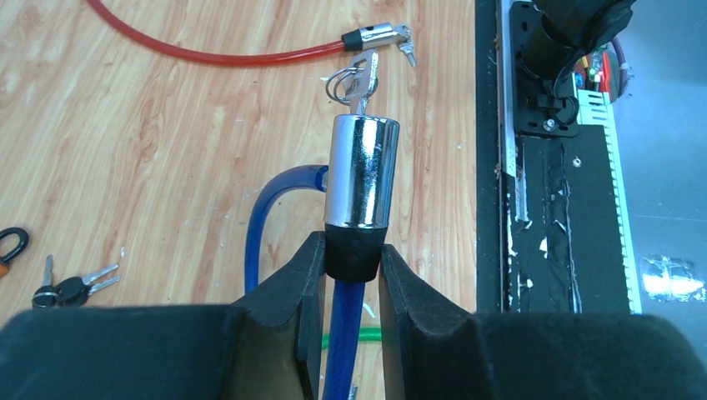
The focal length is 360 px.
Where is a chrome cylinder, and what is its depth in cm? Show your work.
Location: (364, 137)
Edges: (355, 226), (367, 115)
Apparent size = √((367 − 355)² + (226 − 115)²) = 112 px
True size ≈ 3.8 cm
Distance from the camera = focal length × true size ÷ apparent size = 360 × 3.8 ÷ 112 = 12.2 cm
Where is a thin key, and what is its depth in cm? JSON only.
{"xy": [79, 297], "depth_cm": 33.2}
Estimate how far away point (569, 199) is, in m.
0.383
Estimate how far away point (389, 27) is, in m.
0.433
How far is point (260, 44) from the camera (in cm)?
44.5
